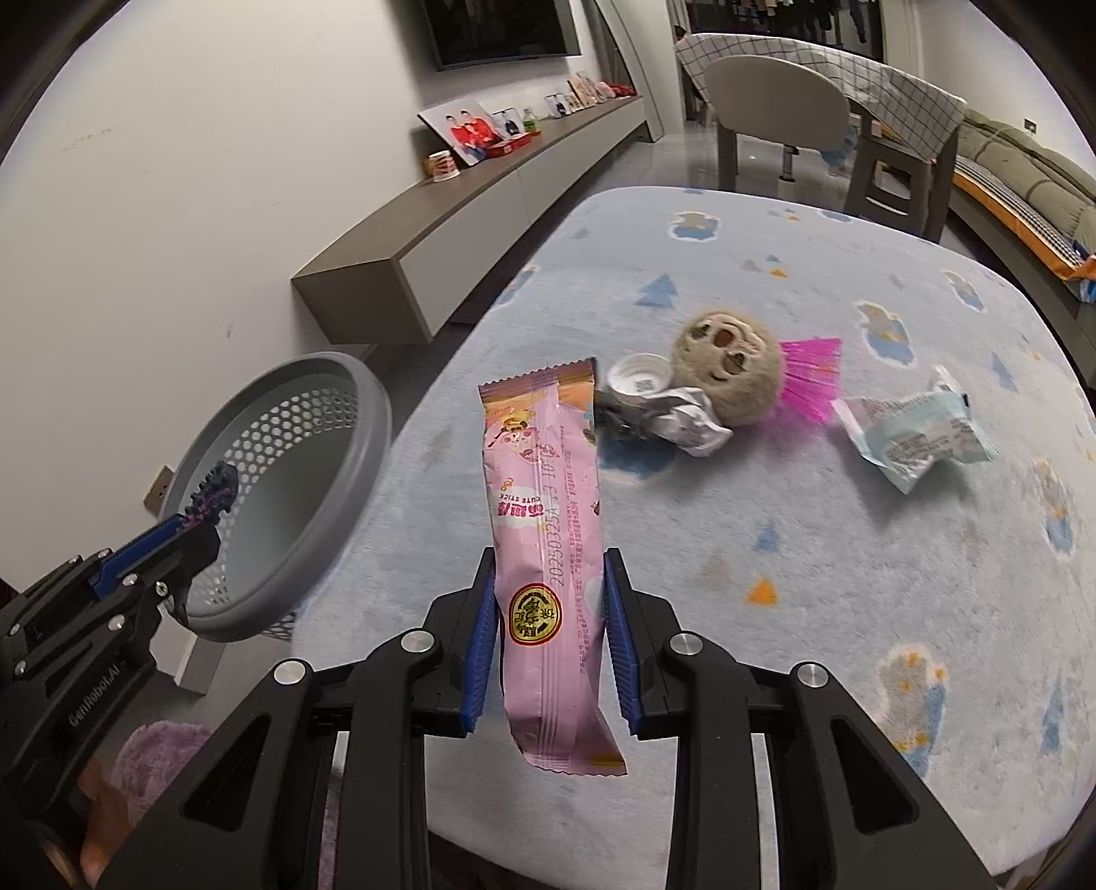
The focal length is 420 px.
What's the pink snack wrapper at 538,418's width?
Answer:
0.028 m
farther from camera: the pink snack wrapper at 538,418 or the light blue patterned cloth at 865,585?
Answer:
The light blue patterned cloth
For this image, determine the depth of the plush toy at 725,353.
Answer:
0.207 m
